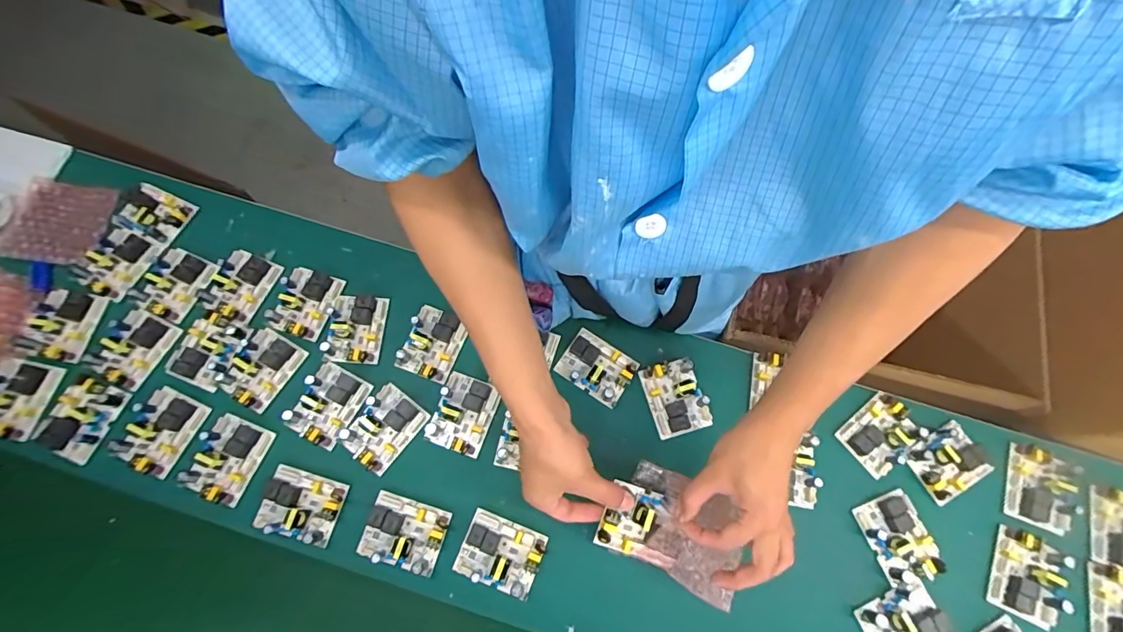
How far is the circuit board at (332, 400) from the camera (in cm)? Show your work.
Edges: (346, 370), (302, 438)
Actual span ≈ 8.8 cm
Span in the image = √((346 - 302)² + (438 - 370)²) = 81 px
Focal length ≈ 490 px
Depth = focal length × actual span / span in the image = 490 × 8.8 / 81 = 53.2 cm
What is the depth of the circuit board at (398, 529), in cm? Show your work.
Edges: (366, 520), (441, 546)
Actual span ≈ 8.1 cm
Span in the image = √((441 - 366)² + (546 - 520)²) = 79 px
Depth = focal length × actual span / span in the image = 490 × 8.1 / 79 = 50.2 cm
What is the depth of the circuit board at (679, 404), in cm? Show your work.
Edges: (662, 361), (686, 433)
Actual span ≈ 8.5 cm
Span in the image = √((686 - 662)² + (433 - 361)²) = 76 px
Depth = focal length × actual span / span in the image = 490 × 8.5 / 76 = 54.8 cm
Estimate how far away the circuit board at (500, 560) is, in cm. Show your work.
Edges: (464, 539), (538, 570)
Actual span ≈ 8.1 cm
Span in the image = √((538 - 464)² + (570 - 539)²) = 80 px
Depth = focal length × actual span / span in the image = 490 × 8.1 / 80 = 49.6 cm
